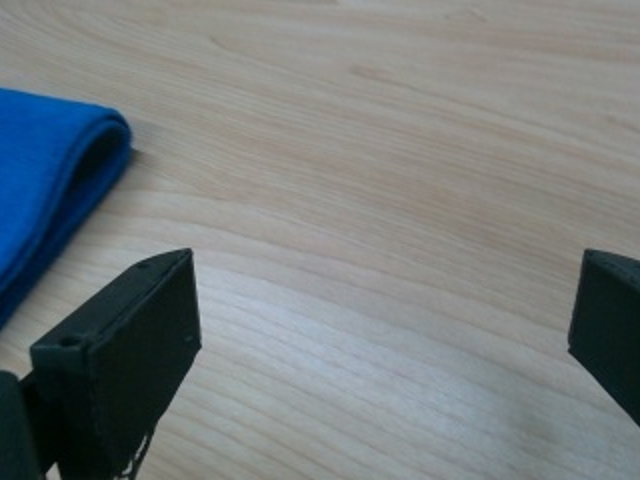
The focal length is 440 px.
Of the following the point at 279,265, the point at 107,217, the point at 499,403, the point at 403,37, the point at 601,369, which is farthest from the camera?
the point at 403,37

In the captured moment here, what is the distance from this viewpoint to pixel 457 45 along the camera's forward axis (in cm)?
21.2

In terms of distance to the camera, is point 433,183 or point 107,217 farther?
point 107,217

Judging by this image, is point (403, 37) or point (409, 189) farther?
point (403, 37)

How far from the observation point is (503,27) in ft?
0.70

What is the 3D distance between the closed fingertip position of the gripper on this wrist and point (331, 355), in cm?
4.3

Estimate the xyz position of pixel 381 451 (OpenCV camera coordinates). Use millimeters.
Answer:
(17, 60, 122)

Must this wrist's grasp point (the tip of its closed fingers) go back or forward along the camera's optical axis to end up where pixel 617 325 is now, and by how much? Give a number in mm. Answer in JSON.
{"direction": "back", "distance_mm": 34}

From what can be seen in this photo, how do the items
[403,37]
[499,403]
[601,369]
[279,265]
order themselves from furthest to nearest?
1. [403,37]
2. [279,265]
3. [499,403]
4. [601,369]

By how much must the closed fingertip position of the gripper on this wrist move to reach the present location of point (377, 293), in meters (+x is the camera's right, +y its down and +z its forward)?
(0.004, 0.012, 0.036)

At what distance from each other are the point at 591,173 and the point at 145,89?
21.7 centimetres

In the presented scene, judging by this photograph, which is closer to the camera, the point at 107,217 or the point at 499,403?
the point at 499,403

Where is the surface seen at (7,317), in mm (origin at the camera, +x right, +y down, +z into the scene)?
(-116, 29, 168)

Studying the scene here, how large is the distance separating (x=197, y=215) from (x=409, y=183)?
0.285 feet

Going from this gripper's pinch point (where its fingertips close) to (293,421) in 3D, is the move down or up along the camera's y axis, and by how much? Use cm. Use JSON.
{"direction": "down", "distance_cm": 4.8}

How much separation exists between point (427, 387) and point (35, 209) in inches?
6.21

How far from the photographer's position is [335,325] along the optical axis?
0.474ft

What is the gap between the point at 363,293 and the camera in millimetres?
149

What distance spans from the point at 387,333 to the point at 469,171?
7.4 centimetres

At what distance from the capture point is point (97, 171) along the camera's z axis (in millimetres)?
193

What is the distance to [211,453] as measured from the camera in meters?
0.13

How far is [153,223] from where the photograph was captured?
18.3 centimetres

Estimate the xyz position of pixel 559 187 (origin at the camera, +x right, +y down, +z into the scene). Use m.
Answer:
(0.090, -0.020, 0.157)

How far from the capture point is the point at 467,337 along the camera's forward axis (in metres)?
0.13

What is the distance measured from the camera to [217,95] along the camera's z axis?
0.22 meters

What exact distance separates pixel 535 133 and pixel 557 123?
0.01 meters

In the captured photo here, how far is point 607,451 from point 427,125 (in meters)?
0.13
